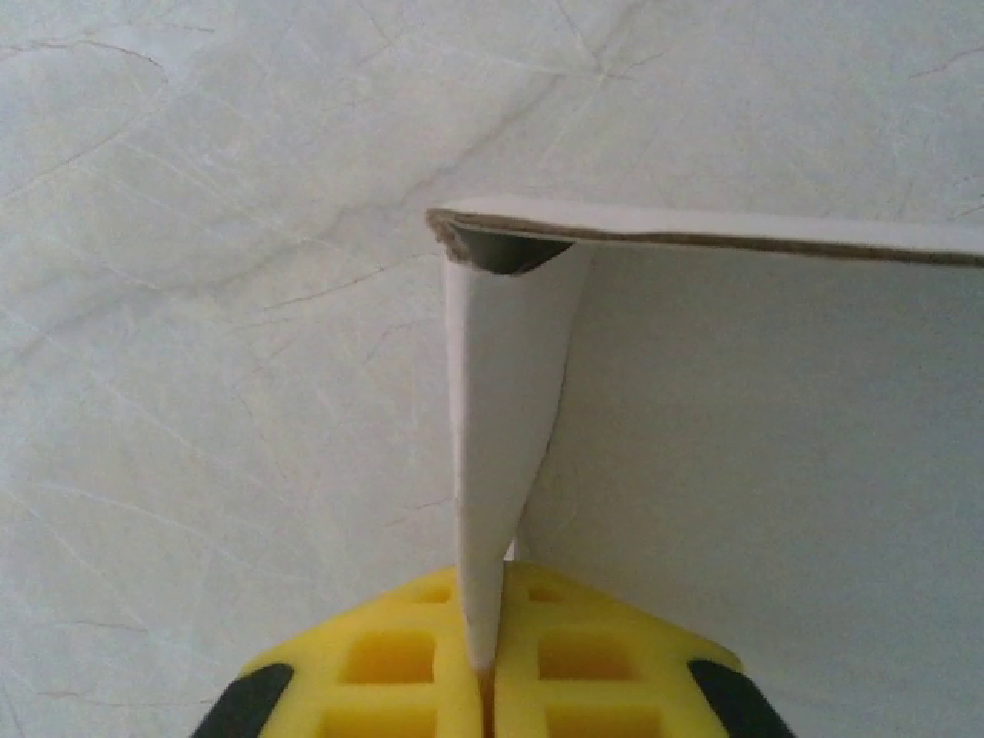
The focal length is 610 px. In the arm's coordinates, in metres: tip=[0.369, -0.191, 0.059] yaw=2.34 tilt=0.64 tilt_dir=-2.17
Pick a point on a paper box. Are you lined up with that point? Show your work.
Paper box: pixel (732, 403)
Where the gripper would land if lowered vertically: (513, 564)
Gap right in the image: about 0.048 m
Gap up in the image: about 0.033 m
Image right, in the arm's axes = (cos(yaw), sin(yaw)) = (cos(2.34), sin(2.34)) = (-0.696, 0.718)
Image up, in the arm's axes = (-sin(yaw), cos(yaw)) = (-0.718, -0.696)
Move = gap right * image right + gap up * image up = 0.048 * (-0.696, 0.718) + 0.033 * (-0.718, -0.696) = (-0.057, 0.011) m
Target = tip + move = (0.369, -0.191) + (-0.057, 0.011) = (0.312, -0.180) m
Length of the move = sqrt((-0.057)^2 + 0.011^2) = 0.058 m
Lined up (within 0.02 m)? 0.058 >= 0.02, so no
